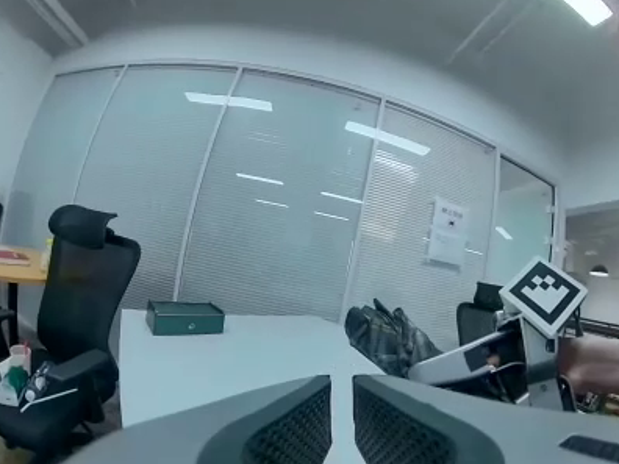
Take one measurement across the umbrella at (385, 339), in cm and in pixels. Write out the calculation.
True span: about 6.2 cm
Endpoints: (367, 358), (408, 317)
Span in the image = sqrt((408 - 367)^2 + (358 - 317)^2) = 58 px
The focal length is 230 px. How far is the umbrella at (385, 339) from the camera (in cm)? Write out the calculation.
Distance = focal length * true span / span in the image = 230 * 6.2 / 58 = 24.6 cm
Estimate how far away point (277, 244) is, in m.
1.430
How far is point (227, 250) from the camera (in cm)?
137.8
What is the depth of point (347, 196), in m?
1.501
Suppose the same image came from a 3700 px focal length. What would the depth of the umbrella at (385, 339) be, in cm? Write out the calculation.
Distance = focal length * true span / span in the image = 3700 * 6.2 / 58 = 395.5 cm
